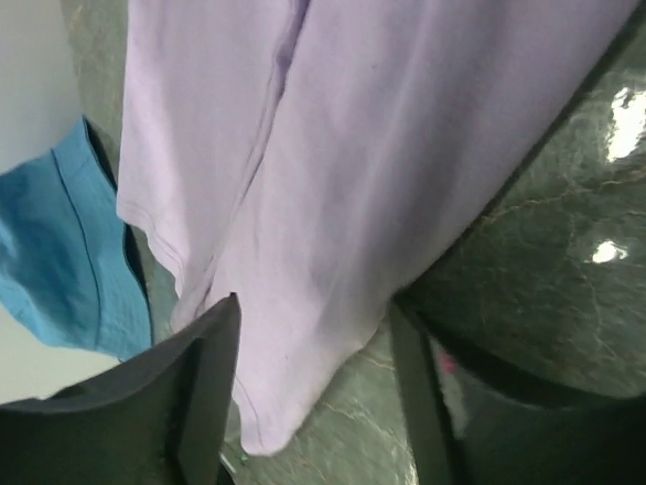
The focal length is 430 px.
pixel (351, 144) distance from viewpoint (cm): 13.8
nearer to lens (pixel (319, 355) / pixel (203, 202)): pixel (319, 355)
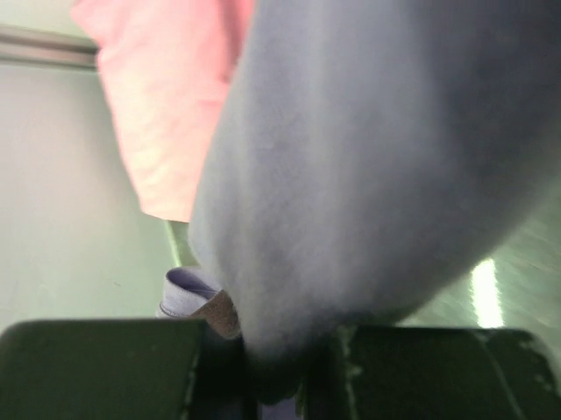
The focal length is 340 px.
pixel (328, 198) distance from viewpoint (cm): 8.0
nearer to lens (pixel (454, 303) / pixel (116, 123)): pixel (454, 303)
